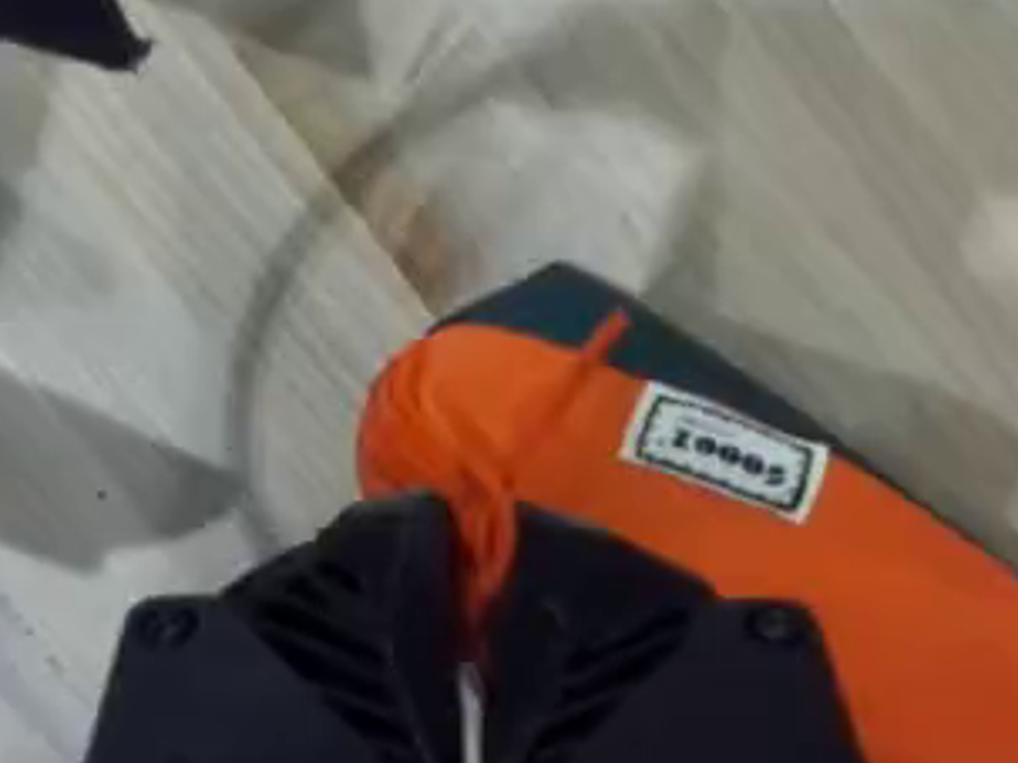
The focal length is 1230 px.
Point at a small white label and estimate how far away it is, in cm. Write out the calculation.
Position in the image: (697, 442)
Edge pixels: (632, 417), (818, 486)
Size in the image = sqrt((818 - 632)^2 + (486 - 417)^2) = 198 px
Physical size: about 3.7 cm
Distance from the camera = focal length * physical size / size in the image = 1230 * 3.7 / 198 = 23.0 cm
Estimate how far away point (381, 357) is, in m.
0.284
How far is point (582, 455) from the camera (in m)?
0.231
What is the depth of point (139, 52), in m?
0.172
